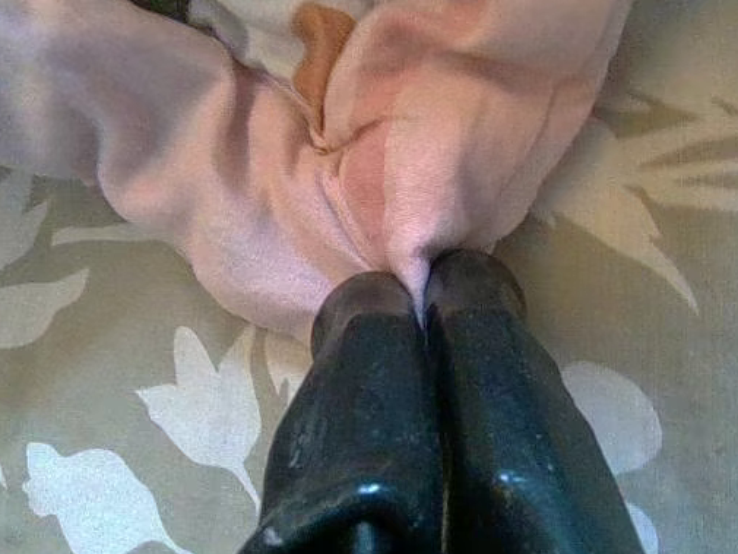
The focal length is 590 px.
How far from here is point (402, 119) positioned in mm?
93

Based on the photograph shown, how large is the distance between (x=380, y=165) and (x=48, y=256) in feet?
0.327

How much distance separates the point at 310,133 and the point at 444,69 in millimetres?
32

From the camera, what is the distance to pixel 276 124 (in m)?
0.113

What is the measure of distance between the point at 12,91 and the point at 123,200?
0.027m

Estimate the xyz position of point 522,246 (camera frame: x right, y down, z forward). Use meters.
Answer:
(0.026, -0.005, 0.100)

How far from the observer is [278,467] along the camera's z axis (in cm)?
6.2

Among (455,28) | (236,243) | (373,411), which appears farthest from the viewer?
(236,243)

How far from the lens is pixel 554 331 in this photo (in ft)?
0.323

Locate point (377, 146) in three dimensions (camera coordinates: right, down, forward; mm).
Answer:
(1, -21, 95)

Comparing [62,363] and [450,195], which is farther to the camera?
[62,363]

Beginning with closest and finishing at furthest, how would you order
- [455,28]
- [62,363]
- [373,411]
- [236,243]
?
[373,411] < [455,28] < [236,243] < [62,363]

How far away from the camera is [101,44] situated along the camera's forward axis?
108 mm

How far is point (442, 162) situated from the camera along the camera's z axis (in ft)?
0.297

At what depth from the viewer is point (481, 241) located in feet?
0.328

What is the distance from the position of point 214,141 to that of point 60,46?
3.0 cm

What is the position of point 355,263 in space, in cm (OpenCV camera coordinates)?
(-0.2, -0.2, 10.2)

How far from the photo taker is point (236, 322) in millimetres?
124

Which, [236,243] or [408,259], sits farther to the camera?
[236,243]

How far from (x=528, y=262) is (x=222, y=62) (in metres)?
0.067

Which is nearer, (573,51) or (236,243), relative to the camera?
(573,51)

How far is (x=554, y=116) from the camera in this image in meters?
0.099
